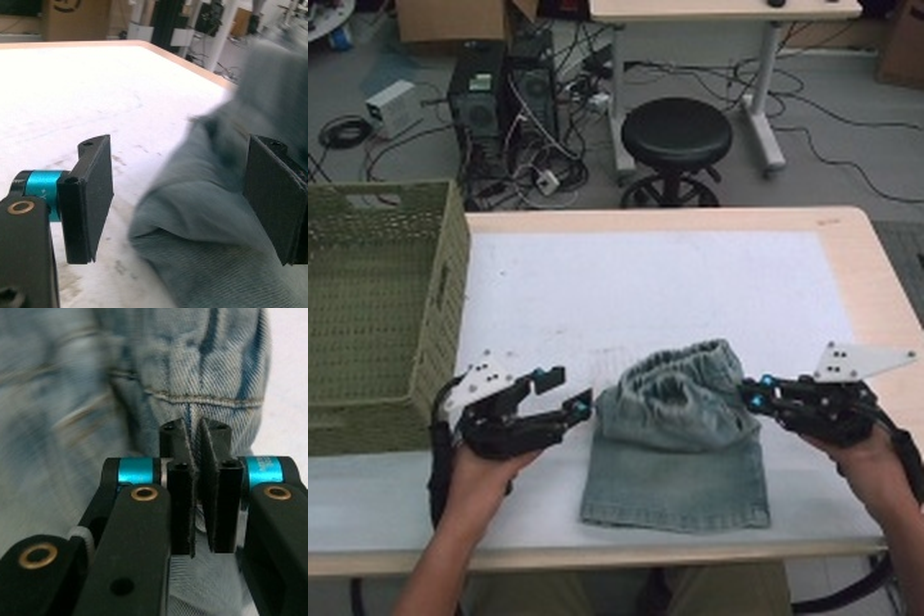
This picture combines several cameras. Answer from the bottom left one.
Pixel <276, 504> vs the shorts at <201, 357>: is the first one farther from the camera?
Nope.
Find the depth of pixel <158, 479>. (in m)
0.088 m.
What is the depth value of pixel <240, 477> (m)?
0.084 m.
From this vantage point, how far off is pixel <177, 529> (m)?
0.090 m.
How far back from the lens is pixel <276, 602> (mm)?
66 mm.
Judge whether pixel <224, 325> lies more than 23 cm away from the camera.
Nope.
